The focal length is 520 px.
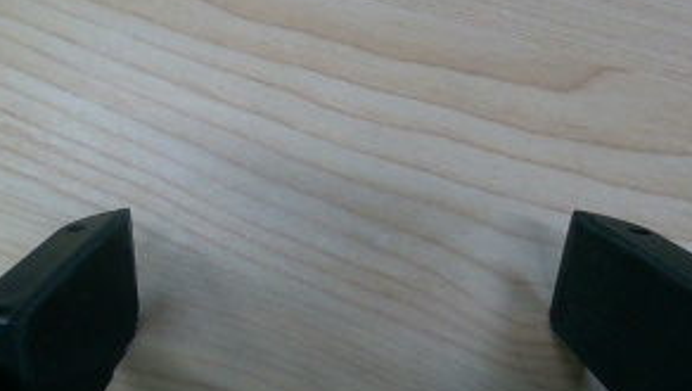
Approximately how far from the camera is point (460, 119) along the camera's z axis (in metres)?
0.13

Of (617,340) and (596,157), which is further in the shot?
(596,157)

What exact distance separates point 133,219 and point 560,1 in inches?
5.01

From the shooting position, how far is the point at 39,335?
58 millimetres

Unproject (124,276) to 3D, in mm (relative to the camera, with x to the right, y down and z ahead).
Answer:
(-37, 13, 81)

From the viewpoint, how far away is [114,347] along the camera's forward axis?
0.279 ft

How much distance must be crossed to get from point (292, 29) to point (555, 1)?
0.07 metres

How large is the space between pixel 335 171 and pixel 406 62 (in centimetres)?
3.8

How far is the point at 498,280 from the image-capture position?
108 mm

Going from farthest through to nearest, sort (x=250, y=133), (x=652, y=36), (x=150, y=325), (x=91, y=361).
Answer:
1. (x=652, y=36)
2. (x=250, y=133)
3. (x=150, y=325)
4. (x=91, y=361)

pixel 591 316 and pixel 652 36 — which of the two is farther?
pixel 652 36

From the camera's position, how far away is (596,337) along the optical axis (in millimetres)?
83

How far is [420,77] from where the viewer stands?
0.437 feet

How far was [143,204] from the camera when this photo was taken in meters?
0.11

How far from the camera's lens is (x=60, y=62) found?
0.421 ft

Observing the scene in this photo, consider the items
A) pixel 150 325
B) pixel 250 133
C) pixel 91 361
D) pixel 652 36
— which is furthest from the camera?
pixel 652 36

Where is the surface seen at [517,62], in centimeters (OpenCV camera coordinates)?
(4.3, -3.4, 13.8)

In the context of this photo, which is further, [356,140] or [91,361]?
[356,140]

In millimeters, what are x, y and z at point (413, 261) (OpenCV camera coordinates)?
(14, 14, 108)

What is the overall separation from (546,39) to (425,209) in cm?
6.3

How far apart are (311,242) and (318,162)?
0.066 ft

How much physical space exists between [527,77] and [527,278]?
54 millimetres

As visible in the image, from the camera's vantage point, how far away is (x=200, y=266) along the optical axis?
104 mm
